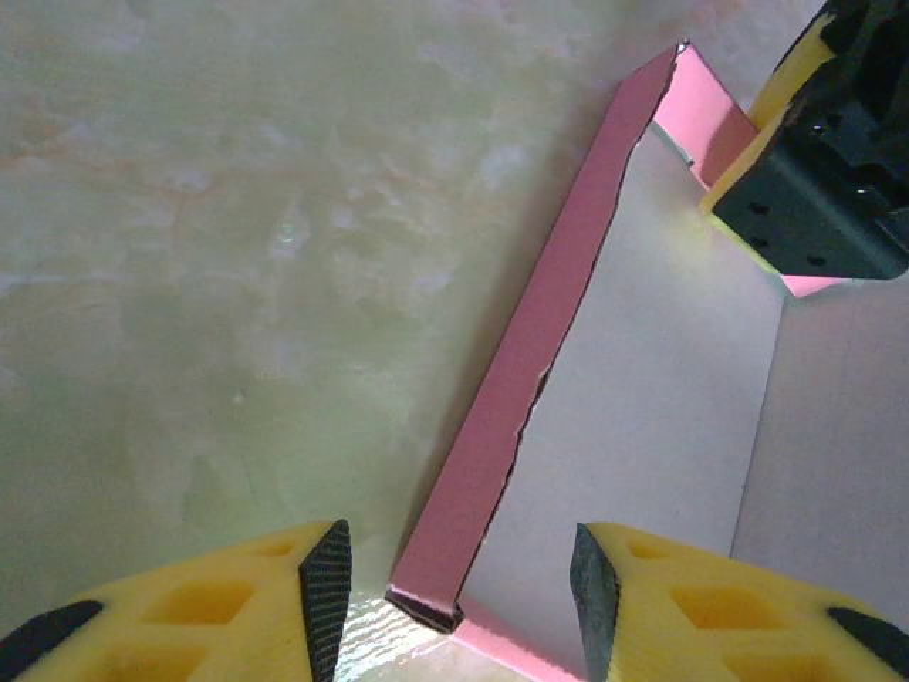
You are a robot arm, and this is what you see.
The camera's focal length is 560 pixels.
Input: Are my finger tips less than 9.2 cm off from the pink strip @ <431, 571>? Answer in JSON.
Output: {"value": true}
